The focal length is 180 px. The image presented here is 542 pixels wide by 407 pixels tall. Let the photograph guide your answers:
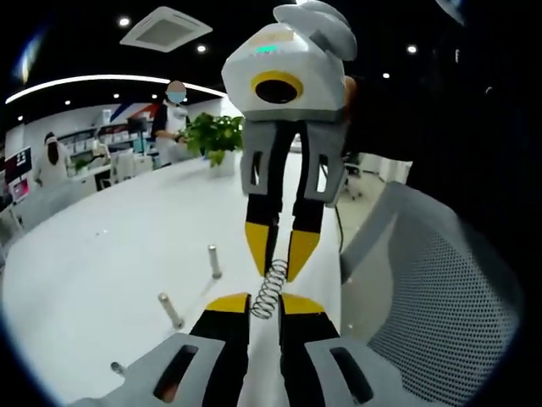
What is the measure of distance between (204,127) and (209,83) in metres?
4.573

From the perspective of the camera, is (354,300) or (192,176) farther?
(192,176)

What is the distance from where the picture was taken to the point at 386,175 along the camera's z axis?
3480 mm

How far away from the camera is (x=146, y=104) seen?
3.565 m

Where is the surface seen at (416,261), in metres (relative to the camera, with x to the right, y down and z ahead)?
(0.179, 0.062, 0.157)

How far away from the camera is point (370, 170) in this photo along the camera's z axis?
399.9cm

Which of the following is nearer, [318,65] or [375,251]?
[318,65]

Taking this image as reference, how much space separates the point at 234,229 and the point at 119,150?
4701 mm

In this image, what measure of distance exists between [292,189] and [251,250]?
0.554 m

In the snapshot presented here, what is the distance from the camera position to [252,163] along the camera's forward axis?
0.137 m

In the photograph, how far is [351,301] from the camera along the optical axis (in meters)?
0.225

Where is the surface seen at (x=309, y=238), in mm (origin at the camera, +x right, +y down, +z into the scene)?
(29, 20, 125)

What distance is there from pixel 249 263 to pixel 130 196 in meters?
0.675

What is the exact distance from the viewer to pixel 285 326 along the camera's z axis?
67mm

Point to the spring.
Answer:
(272, 287)

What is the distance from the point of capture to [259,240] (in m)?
0.138

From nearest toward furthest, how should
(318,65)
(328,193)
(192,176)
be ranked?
(318,65)
(328,193)
(192,176)

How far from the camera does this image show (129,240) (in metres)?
0.324
